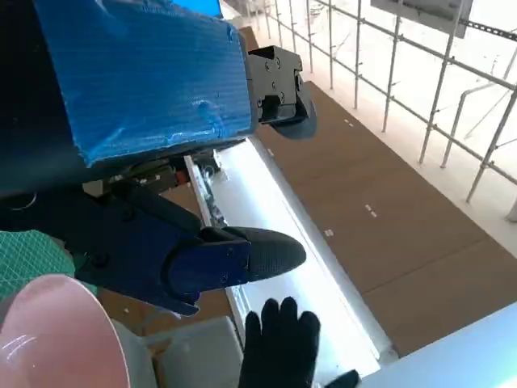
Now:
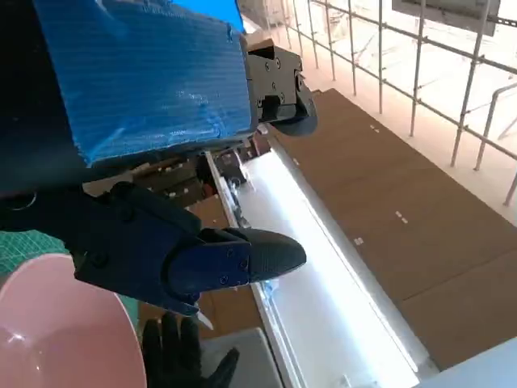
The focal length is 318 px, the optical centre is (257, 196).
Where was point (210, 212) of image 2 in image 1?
[182, 199]
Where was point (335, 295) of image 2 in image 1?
[304, 285]
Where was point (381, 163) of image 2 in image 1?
[354, 157]
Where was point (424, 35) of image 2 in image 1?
[400, 33]
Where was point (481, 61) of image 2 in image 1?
[452, 62]
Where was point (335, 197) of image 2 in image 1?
[308, 189]
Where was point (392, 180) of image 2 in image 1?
[363, 174]
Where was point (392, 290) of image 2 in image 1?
[358, 281]
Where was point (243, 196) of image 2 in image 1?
[216, 185]
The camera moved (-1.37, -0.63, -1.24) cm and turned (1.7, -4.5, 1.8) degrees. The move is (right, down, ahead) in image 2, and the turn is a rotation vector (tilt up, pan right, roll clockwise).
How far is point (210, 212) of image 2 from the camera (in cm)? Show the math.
Same point in image 1: (182, 199)
Lens distortion: small
With the camera's turn undone = (182, 199) rotated by (-1.7, 4.5, -1.8) degrees = (208, 210)
Disparity in x = 208 - 210 = -2 px, too small to triangulate
Depth ≈ 252.3 cm
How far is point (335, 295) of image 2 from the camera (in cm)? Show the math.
Same point in image 1: (304, 285)
Lens distortion: small
With the camera's turn undone = (304, 285) rotated by (-1.7, 4.5, -1.8) degrees = (333, 295)
Disparity in x = 333 - 335 = -2 px, too small to triangulate
Depth ≈ 209.4 cm
